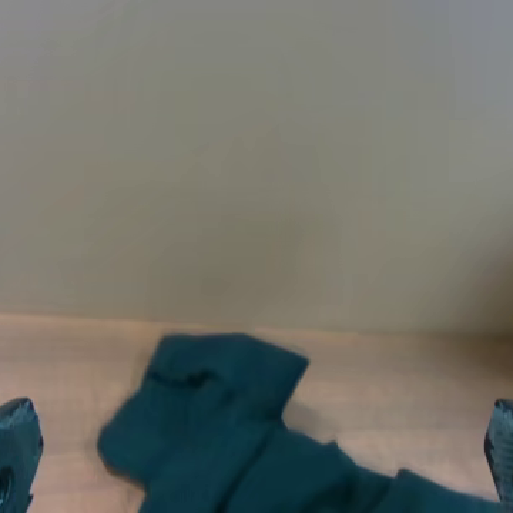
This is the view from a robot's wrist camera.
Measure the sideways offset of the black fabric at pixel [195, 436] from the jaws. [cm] That's 6.6 centimeters left.
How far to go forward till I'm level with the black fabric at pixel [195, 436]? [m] 0.238 meters ahead.
